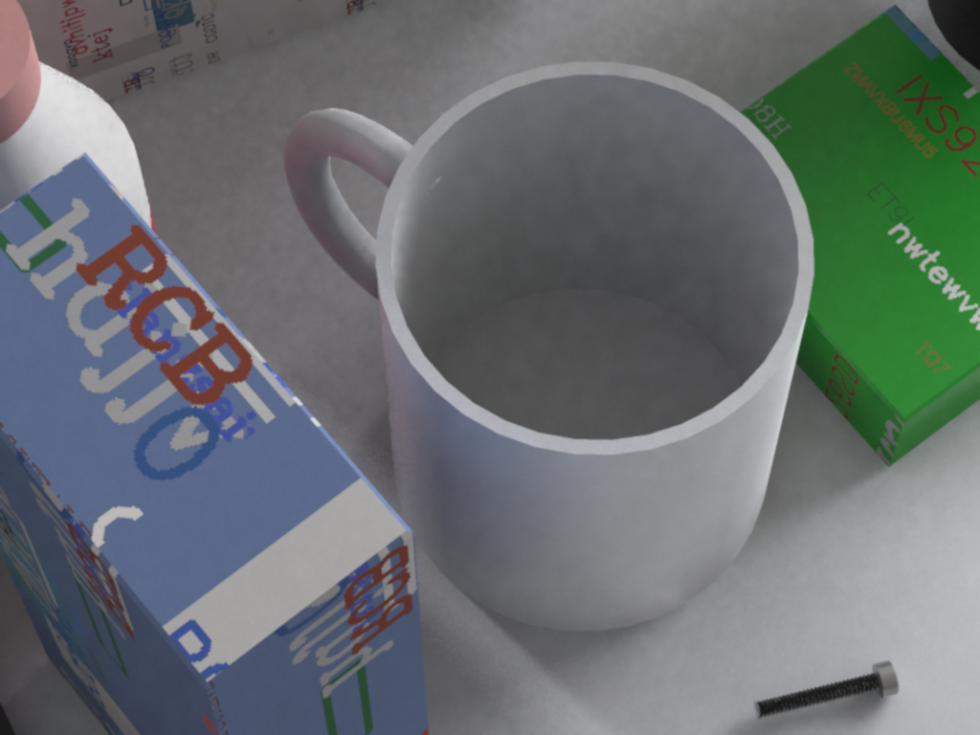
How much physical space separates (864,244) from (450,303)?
0.308ft

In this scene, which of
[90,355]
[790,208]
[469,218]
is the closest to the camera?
[90,355]

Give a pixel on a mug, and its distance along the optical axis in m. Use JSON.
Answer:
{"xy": [575, 324], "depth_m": 0.662}

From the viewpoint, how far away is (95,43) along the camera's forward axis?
0.67 m

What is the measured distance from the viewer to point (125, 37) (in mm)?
668

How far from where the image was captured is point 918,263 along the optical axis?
0.64 meters

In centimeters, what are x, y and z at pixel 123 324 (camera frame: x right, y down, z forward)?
(-5.8, -0.7, 45.9)

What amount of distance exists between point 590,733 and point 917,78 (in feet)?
0.55

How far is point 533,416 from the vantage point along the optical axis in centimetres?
65.2

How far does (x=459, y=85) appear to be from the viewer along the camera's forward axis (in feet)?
2.27

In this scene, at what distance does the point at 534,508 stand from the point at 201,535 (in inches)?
5.44

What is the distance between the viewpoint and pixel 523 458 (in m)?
0.55

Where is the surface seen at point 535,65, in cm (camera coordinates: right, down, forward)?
(1.1, -7.3, 69.4)

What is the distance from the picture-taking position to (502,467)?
558 millimetres

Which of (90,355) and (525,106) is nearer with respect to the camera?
(90,355)

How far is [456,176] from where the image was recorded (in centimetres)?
59.2

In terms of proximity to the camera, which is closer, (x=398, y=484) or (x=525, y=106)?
(x=525, y=106)

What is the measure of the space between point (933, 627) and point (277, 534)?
234 millimetres
